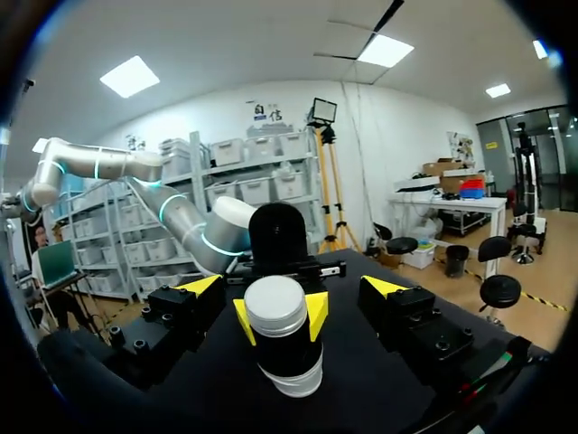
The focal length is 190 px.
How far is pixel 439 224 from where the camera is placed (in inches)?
88.11

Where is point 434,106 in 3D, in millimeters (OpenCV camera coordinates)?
(2806, -2122, 2534)

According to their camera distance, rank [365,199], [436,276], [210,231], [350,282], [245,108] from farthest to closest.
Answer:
[365,199] → [245,108] → [436,276] → [350,282] → [210,231]

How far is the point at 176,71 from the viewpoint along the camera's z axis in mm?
1378

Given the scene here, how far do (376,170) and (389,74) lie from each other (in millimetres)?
1526

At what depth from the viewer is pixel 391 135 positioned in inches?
95.45

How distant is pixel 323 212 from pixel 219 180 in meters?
1.232

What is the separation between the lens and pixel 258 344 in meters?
0.110

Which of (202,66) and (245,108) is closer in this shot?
(202,66)

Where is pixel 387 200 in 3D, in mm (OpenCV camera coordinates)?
(1228, -170, 2258)

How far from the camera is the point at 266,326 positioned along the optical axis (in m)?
0.097

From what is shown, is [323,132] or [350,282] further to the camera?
[323,132]

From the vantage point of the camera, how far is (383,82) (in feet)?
7.277

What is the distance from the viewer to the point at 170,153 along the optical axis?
5.041ft

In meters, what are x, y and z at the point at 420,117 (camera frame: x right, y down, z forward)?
(2.238, -1.678, 2.490)

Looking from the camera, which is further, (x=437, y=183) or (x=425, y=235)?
(x=425, y=235)

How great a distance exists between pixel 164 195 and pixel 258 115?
2109 millimetres

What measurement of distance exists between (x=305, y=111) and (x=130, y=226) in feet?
8.337

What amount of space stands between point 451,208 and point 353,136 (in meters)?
1.574

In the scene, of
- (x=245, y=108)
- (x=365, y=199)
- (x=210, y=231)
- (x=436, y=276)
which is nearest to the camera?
(x=210, y=231)

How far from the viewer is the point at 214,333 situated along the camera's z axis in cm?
31.5

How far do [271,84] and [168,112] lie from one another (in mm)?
1497

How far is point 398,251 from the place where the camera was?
1348 millimetres
